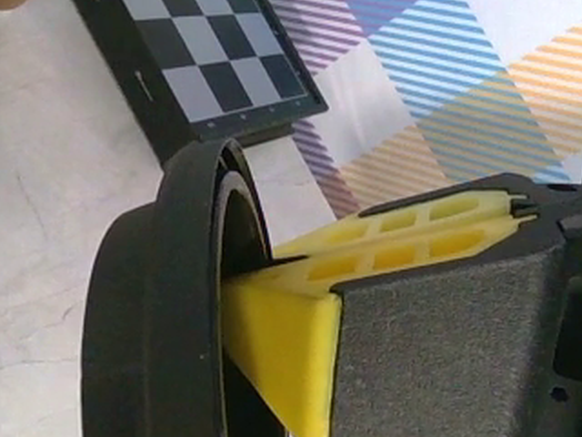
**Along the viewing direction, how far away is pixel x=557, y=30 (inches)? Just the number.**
23.3

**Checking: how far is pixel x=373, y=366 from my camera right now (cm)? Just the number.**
12.9

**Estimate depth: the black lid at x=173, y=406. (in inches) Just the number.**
3.5

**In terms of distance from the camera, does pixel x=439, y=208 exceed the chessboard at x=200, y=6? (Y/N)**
N.

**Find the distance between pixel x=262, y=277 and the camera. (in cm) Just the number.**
14.7

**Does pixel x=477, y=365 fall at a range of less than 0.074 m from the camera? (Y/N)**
N.

